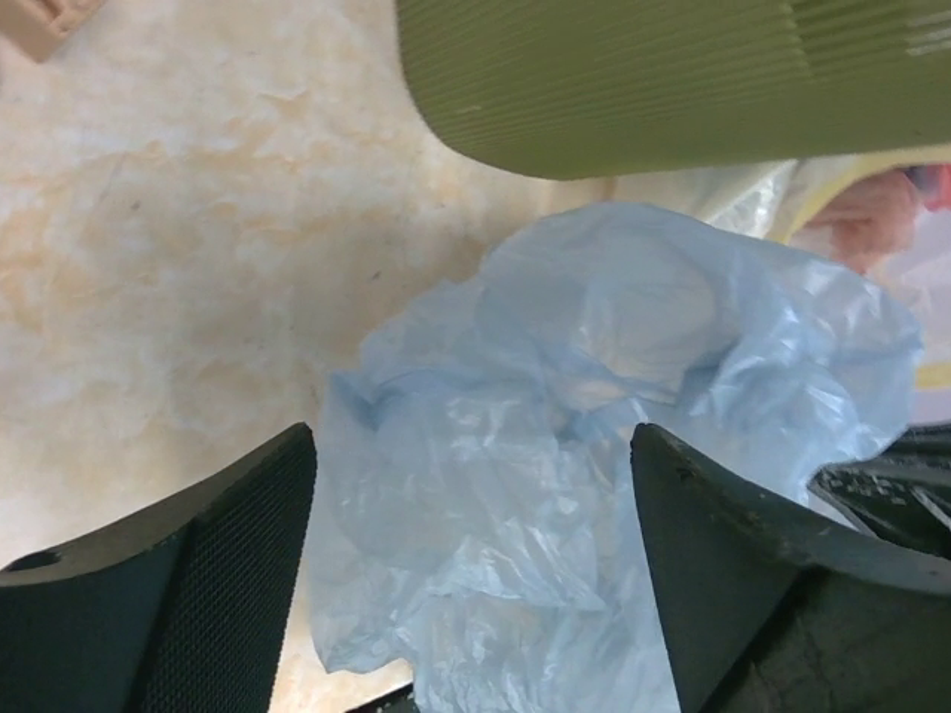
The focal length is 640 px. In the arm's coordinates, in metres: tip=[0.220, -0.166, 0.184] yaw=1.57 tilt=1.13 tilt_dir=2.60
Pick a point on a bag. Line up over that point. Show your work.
Bag: pixel (547, 490)
Where the gripper would land: (171, 407)
Offset right in the picture ≈ 0.039 m
Offset up in the picture ≈ -0.018 m
Picture right, in the arm's axes = (cos(yaw), sin(yaw)) = (cos(1.57), sin(1.57)) = (0.001, 1.000)
Picture up, in the arm's axes = (-sin(yaw), cos(yaw)) = (-1.000, 0.001)
Move = offset right × picture right + offset up × picture up = 0.039 × (0.001, 1.000) + (-0.018) × (-1.000, 0.001) = (0.018, 0.039) m
New position = tip + move = (0.220, -0.166) + (0.018, 0.039) = (0.238, -0.127) m
Length of the move = √(0.018² + 0.039²) = 0.043 m
Already lined up (within 0.02 m)? 0.043 ≥ 0.02, so no
